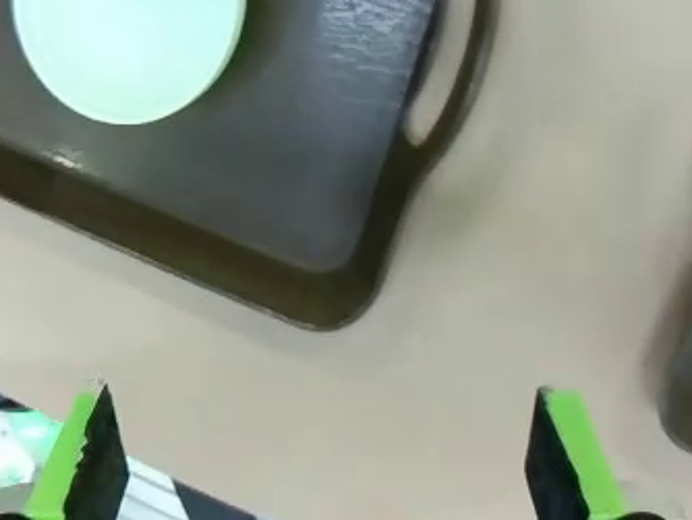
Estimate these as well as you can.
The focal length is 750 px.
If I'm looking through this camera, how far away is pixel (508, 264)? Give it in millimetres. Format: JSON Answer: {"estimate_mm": 358}
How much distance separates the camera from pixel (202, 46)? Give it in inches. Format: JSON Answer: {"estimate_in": 12.4}
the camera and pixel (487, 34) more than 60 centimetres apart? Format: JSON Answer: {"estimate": false}
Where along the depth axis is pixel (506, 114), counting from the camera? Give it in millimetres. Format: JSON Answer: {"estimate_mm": 335}
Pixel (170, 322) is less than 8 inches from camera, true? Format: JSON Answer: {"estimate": false}
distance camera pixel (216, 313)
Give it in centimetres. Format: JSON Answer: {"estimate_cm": 40.8}
